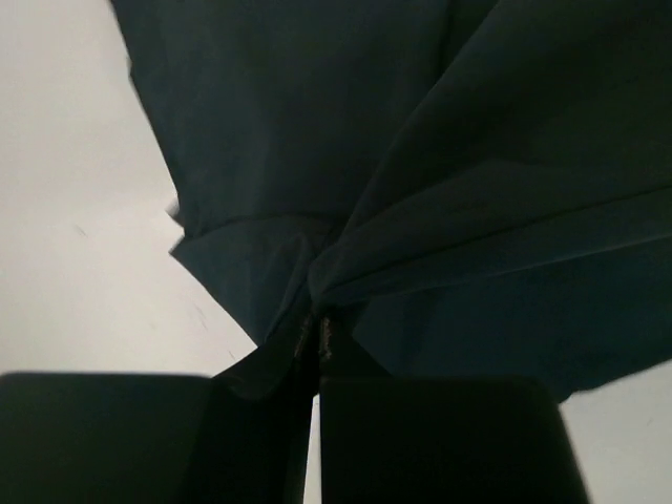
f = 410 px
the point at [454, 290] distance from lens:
0.225 metres
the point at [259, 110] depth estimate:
0.229 metres
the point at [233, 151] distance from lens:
0.245 metres
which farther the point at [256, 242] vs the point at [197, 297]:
the point at [197, 297]
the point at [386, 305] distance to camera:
0.223 metres
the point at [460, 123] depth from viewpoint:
0.175 metres
